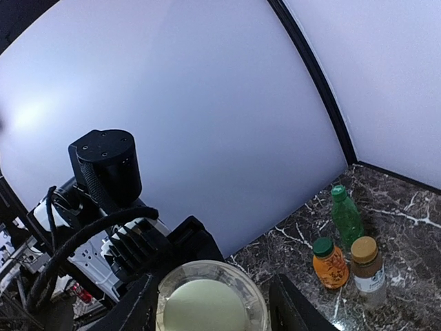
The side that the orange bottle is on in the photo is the right.
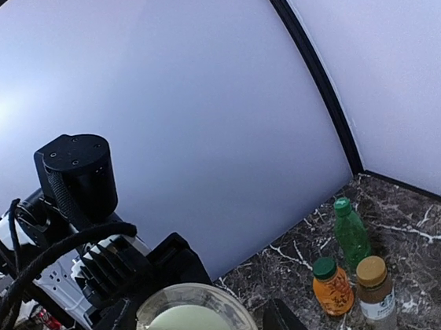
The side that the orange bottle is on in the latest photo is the right.
